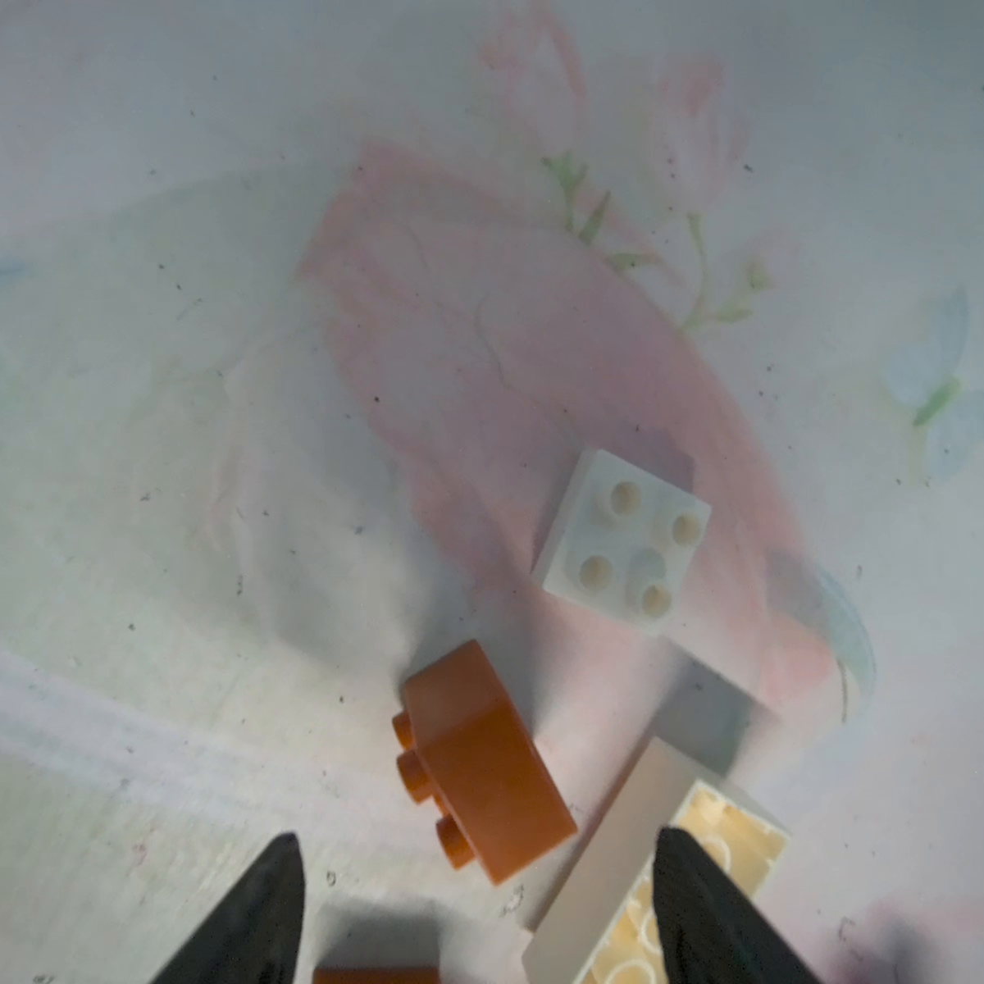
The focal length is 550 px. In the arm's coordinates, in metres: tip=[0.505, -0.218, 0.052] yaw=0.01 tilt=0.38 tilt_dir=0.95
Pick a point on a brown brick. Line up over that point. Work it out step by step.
Brown brick: pixel (478, 767)
Spot straight below the gripper: (460, 820)
Offset right in the image ≈ 0.003 m
Offset up in the image ≈ 0.009 m
Image right, in the arm's axes = (cos(yaw), sin(yaw)) = (cos(0.01), sin(0.01)) = (1.000, 0.010)
Image up, in the arm's axes = (-sin(yaw), cos(yaw)) = (-0.010, 1.000)
Move = offset right × image right + offset up × image up = 0.003 × (1.000, 0.010) + 0.009 × (-0.010, 1.000) = (0.003, 0.009) m
Goal = tip + move = (0.505, -0.218) + (0.003, 0.009) = (0.508, -0.209) m
Length of the move = √(0.003² + 0.009²) = 0.009 m
Already lined up (within 0.02 m)? 0.009 < 0.02, so yes
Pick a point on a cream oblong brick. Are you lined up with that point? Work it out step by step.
Cream oblong brick: pixel (617, 847)
Spot straight below the gripper: (460, 820)
Offset right in the image ≈ 0.041 m
Offset up in the image ≈ -0.024 m
Image right, in the arm's axes = (cos(yaw), sin(yaw)) = (cos(0.01), sin(0.01)) = (1.000, 0.010)
Image up, in the arm's axes = (-sin(yaw), cos(yaw)) = (-0.010, 1.000)
Move = offset right × image right + offset up × image up = 0.041 × (1.000, 0.010) + (-0.024) × (-0.010, 1.000) = (0.041, -0.024) m
Goal = tip + move = (0.505, -0.218) + (0.041, -0.024) = (0.546, -0.242) m
Length of the move = √(0.041² + (-0.024)²) = 0.048 m
Lined up (within 0.02 m)? 0.048 ≥ 0.02, so no
